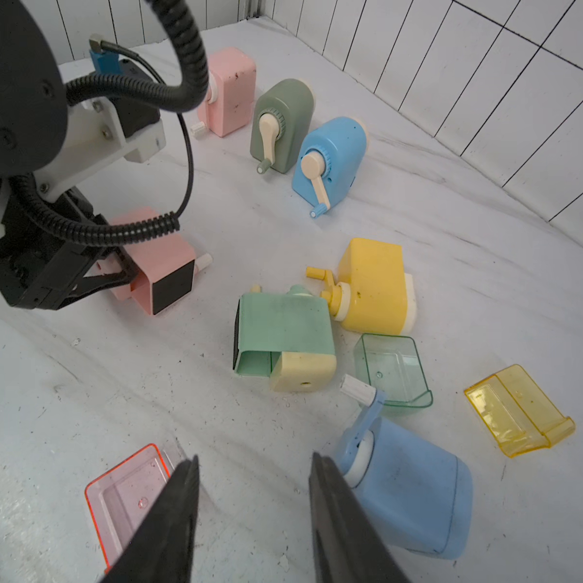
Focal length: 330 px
**Identify whether the light blue sharpener at [407, 490] is left or right of the gripper in the image.**
Right

**Distance from the jaw tips to the light blue sharpener at [407, 490] along the approach axis in inches?**
2.4 inches

**vertical gripper-frame offset to the light blue sharpener at [407, 490] in inches?**
3.7 inches down

